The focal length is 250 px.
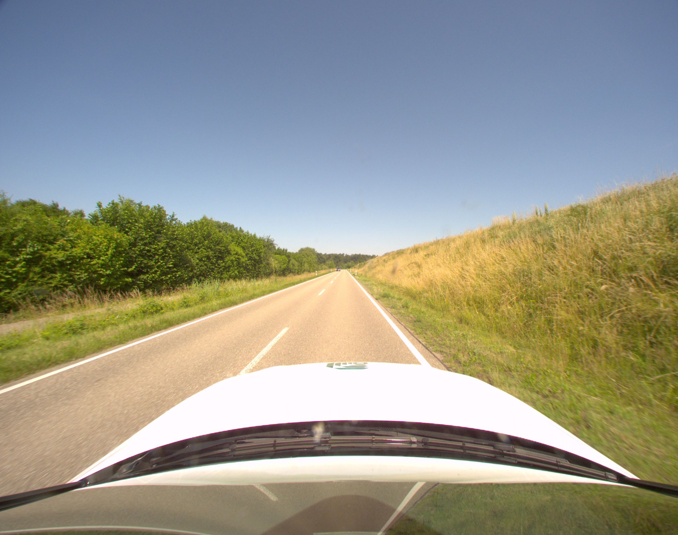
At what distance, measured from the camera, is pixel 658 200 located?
7.27 metres

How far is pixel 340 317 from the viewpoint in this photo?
7818mm

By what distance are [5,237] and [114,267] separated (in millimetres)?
4634

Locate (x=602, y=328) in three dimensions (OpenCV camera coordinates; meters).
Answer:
(4.90, 1.17, 4.81)

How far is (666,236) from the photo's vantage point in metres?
5.04

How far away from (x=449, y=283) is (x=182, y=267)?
64.3 feet

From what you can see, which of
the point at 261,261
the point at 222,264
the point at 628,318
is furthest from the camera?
the point at 261,261

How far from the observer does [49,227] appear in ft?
35.8

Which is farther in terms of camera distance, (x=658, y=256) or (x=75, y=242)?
(x=75, y=242)

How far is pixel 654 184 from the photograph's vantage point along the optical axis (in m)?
8.93

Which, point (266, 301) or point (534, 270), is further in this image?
point (266, 301)

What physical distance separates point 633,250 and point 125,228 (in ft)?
74.0

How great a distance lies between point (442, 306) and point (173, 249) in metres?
18.7

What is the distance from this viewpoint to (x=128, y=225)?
15583 mm

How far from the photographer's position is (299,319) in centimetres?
753

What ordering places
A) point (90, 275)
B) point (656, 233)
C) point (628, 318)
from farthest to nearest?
point (90, 275) > point (656, 233) > point (628, 318)

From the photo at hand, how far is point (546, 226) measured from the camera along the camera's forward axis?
10855 mm

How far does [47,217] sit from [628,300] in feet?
65.8

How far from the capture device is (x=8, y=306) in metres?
9.71

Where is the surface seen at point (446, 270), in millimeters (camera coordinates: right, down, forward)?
(5100, 230, 12621)

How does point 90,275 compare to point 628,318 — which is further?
point 90,275

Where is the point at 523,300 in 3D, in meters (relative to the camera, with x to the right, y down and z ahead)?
(5.10, 0.97, 7.20)

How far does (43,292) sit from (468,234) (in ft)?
85.1
